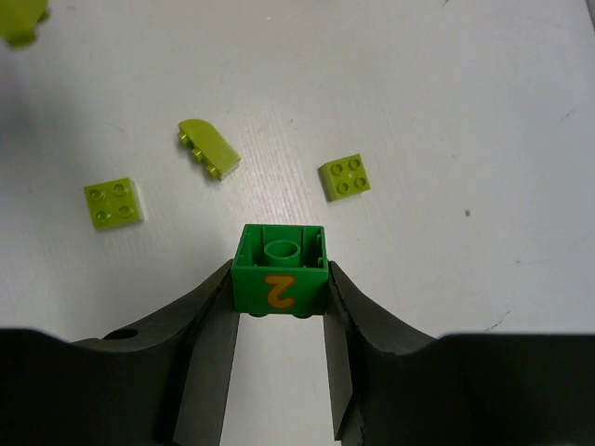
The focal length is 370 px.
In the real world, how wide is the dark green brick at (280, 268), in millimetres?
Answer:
Somewhere near 32 mm.
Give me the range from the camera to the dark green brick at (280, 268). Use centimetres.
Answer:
11.8 cm from the camera.
